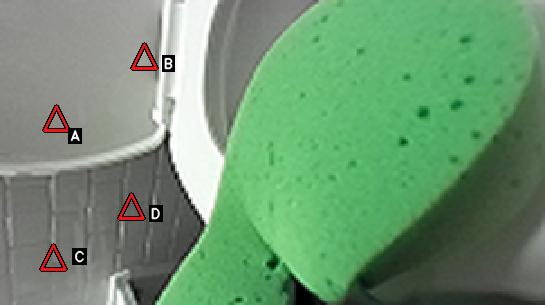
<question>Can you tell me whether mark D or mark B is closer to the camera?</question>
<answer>mark B</answer>
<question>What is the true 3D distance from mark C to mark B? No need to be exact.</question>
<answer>about 614 mm</answer>
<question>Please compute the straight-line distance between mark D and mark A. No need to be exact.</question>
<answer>about 442 mm</answer>
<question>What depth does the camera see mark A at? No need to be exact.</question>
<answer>about 380 mm</answer>
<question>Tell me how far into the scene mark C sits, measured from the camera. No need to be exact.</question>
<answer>about 708 mm</answer>
